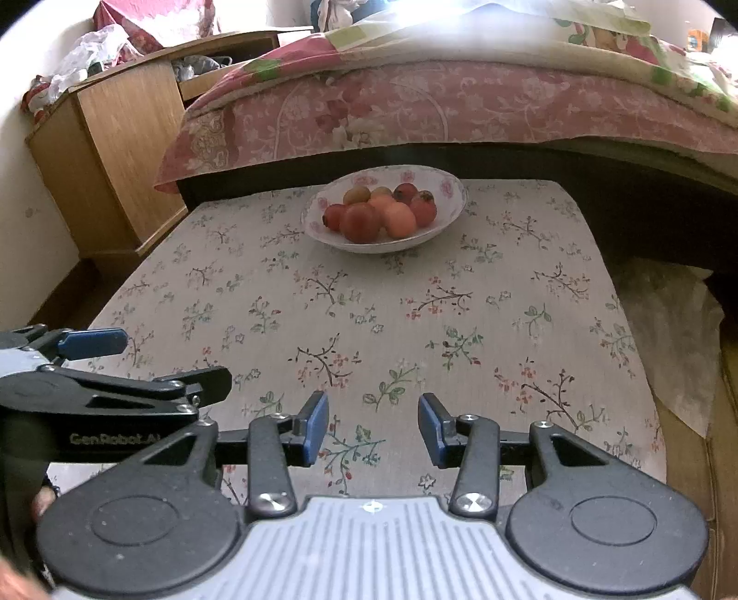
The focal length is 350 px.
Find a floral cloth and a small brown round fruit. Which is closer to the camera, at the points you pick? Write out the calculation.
Floral cloth: at (503, 317), depth ≈ 25.7 cm
Small brown round fruit: at (362, 221), depth ≈ 32.6 cm
Comparison: 25.7 < 32.6
Closer: floral cloth
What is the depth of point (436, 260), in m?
0.320
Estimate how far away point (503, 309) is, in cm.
26.3
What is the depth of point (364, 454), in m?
0.204
